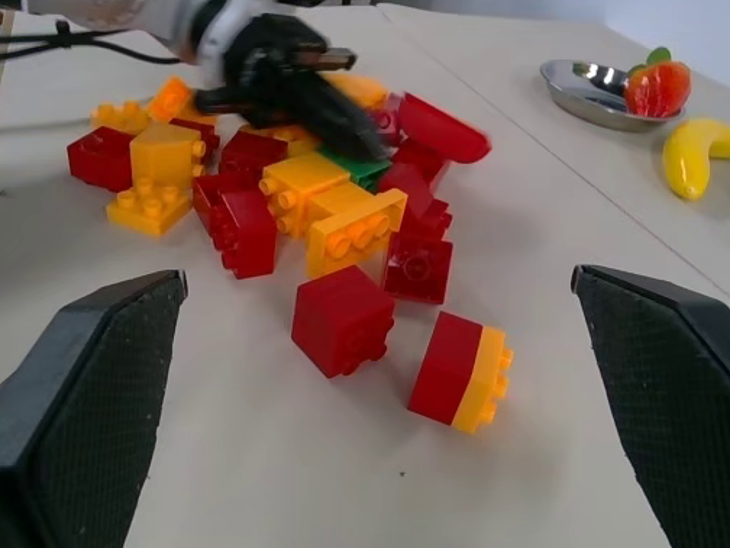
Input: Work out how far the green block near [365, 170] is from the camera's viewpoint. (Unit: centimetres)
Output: Roughly 32.4 centimetres
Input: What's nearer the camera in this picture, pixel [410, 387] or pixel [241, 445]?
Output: Pixel [241, 445]
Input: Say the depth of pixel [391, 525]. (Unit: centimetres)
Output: Roughly 20.0 centimetres
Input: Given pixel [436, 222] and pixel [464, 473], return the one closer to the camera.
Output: Pixel [464, 473]
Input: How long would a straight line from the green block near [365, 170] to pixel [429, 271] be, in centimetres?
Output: Roughly 7.7 centimetres
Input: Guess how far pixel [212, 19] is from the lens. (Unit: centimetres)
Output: Roughly 32.4 centimetres
